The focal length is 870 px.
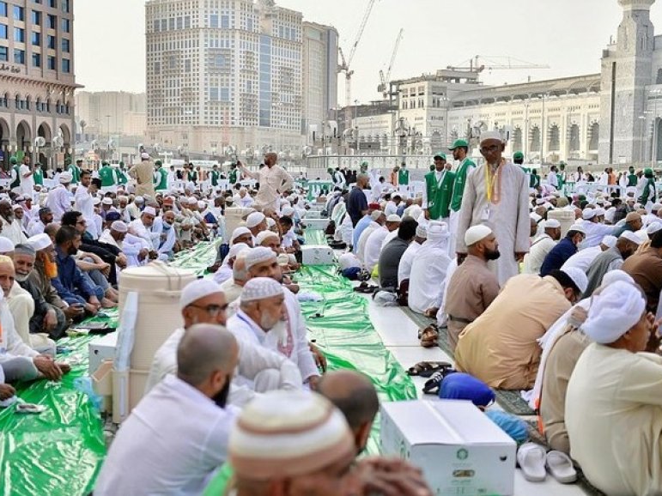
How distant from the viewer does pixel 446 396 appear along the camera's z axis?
3.85 meters

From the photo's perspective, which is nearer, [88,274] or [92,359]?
[92,359]

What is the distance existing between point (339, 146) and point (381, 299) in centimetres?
3415

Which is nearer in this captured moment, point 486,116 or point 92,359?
point 92,359

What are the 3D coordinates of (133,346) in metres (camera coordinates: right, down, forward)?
(-0.81, 0.40, 3.58)

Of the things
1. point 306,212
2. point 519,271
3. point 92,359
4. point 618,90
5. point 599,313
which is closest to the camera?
point 599,313

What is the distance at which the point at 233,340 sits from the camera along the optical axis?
2178 millimetres

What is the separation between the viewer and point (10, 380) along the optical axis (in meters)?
4.39

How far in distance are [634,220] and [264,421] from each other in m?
6.38

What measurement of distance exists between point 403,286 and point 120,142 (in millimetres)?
73091

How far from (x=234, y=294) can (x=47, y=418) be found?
1.03m

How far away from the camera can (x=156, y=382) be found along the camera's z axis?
8.81 feet

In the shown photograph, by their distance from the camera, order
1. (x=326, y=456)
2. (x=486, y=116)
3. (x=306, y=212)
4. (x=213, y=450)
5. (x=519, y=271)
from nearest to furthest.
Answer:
1. (x=326, y=456)
2. (x=213, y=450)
3. (x=519, y=271)
4. (x=306, y=212)
5. (x=486, y=116)

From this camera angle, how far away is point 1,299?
3.99 metres

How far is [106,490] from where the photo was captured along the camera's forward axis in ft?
7.01

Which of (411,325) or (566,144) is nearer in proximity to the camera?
(411,325)

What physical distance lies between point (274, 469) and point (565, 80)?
59.3 m

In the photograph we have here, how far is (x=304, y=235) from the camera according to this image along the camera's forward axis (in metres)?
13.3

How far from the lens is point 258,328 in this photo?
3268 mm

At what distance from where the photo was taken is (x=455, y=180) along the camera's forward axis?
7.34 metres

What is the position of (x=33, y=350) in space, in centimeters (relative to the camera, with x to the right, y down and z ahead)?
(-158, 55, 463)

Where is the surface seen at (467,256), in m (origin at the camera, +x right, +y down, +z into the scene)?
(0.79, 0.05, 5.08)

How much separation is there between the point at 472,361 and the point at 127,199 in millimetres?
8073
